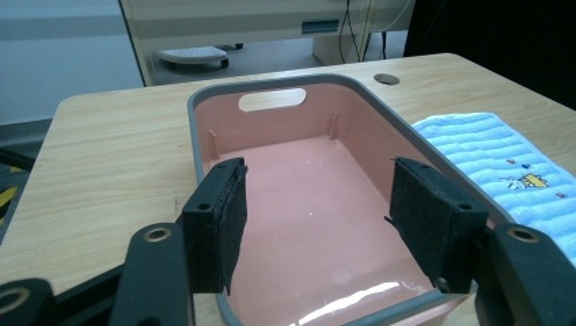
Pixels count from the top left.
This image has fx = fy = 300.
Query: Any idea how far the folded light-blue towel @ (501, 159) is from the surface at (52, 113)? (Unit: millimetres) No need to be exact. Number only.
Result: 1574
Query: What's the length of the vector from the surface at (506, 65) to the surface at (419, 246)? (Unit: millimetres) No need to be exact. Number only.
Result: 1356
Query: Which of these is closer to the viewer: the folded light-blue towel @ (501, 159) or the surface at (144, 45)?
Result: folded light-blue towel @ (501, 159)
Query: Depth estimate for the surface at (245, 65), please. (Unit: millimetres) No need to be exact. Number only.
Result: 1931
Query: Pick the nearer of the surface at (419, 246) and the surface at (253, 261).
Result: surface at (419, 246)
